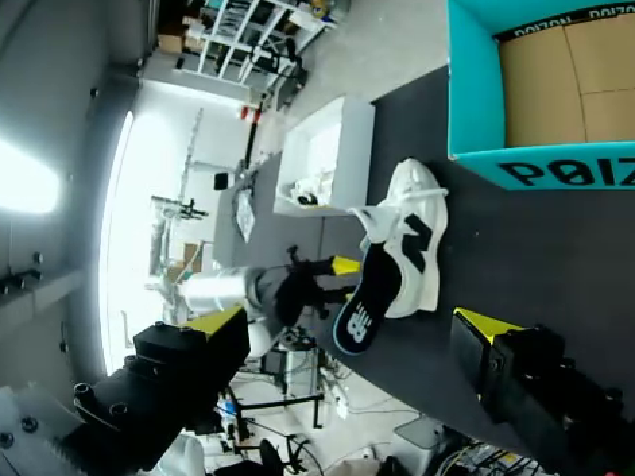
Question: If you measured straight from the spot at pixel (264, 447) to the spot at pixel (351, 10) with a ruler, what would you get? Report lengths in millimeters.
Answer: 4765

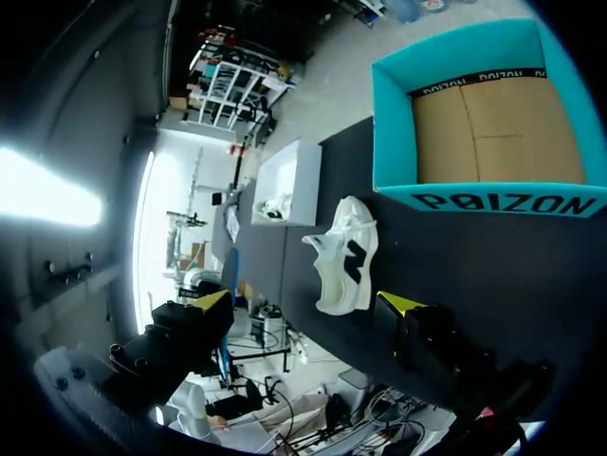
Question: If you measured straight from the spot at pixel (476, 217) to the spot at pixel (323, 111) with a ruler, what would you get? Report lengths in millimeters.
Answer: 2305

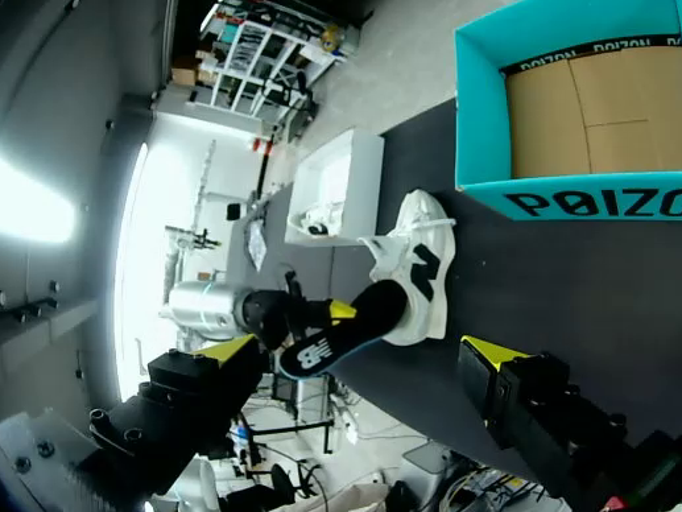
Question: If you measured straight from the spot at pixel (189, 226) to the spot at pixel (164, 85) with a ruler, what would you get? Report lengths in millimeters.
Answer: 2842

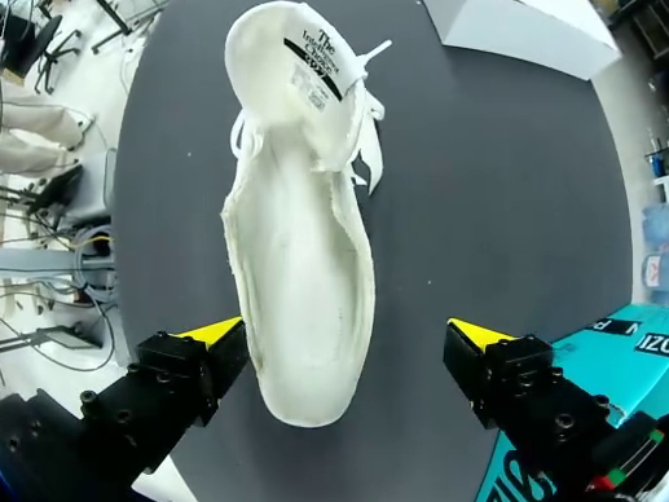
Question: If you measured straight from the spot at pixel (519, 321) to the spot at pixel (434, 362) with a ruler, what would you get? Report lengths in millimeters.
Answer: 102

